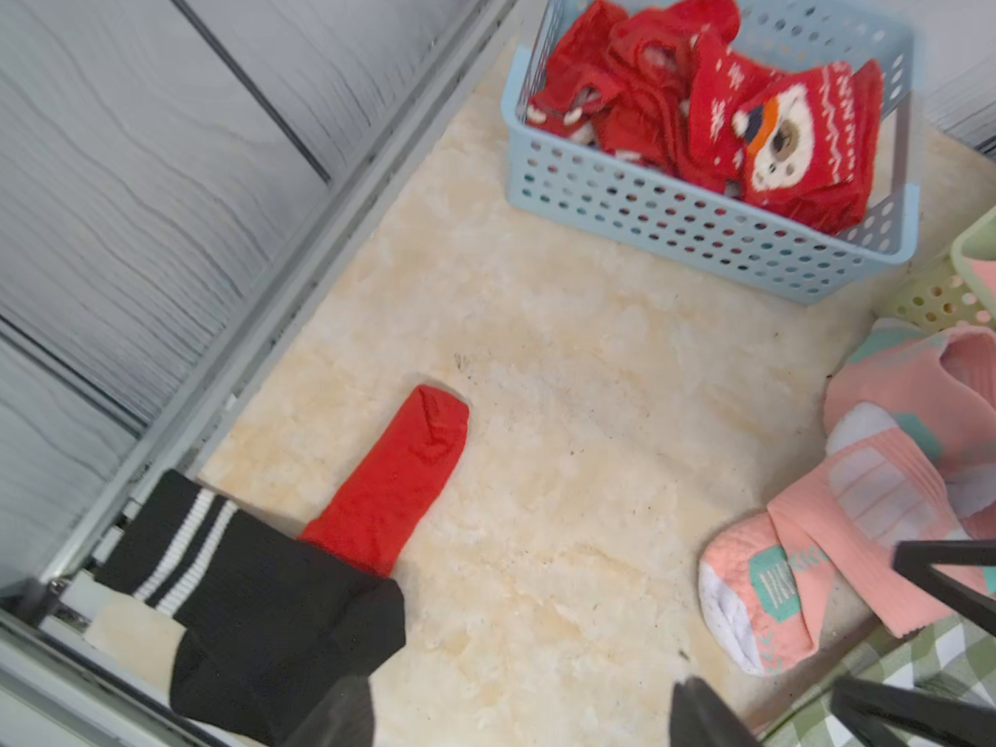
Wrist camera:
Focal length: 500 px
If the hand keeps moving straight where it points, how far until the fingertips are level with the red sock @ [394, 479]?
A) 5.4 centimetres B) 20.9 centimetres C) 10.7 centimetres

B

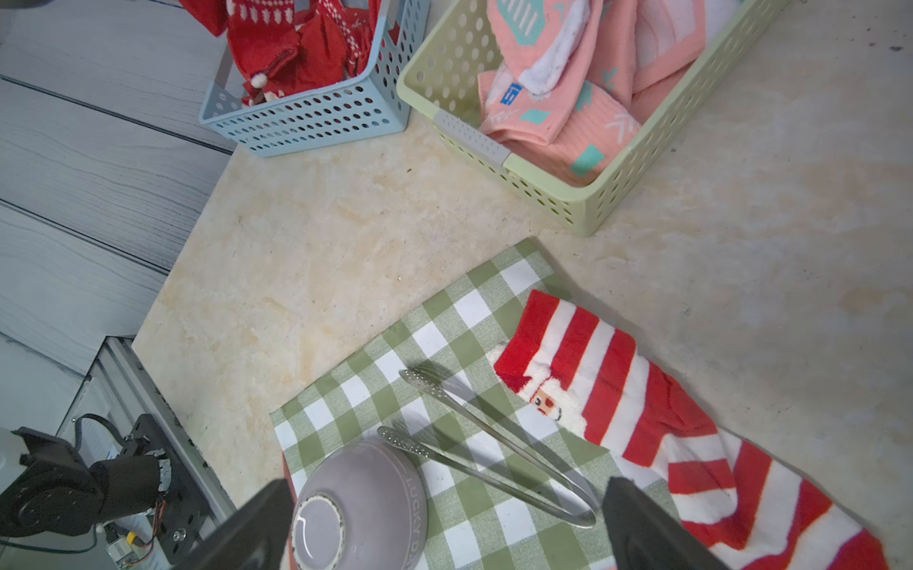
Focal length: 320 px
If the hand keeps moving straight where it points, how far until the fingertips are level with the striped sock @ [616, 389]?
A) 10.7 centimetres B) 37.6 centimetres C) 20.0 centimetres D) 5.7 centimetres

A

